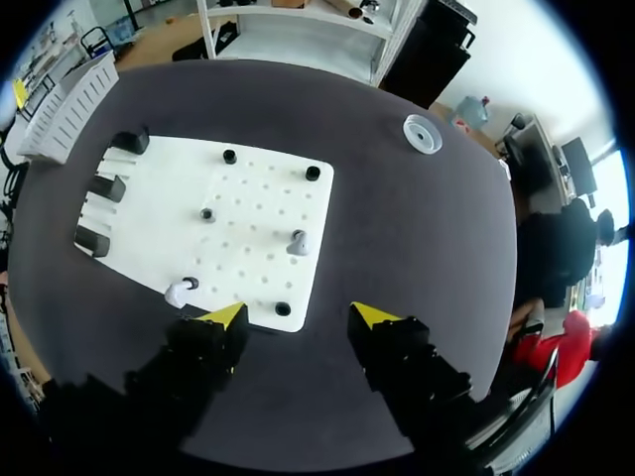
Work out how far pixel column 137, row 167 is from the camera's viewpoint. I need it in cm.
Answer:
17.2 centimetres, roughly.
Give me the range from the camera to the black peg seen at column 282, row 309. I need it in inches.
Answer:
6.2 inches.
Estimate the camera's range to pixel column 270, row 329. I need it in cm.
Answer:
Its depth is about 16.5 centimetres.
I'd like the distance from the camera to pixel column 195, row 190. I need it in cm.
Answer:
It's roughly 17.6 centimetres from the lens.
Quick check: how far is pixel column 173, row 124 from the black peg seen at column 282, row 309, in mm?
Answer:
Somewhere around 243 millimetres.
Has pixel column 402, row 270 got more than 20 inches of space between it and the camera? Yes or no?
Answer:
No
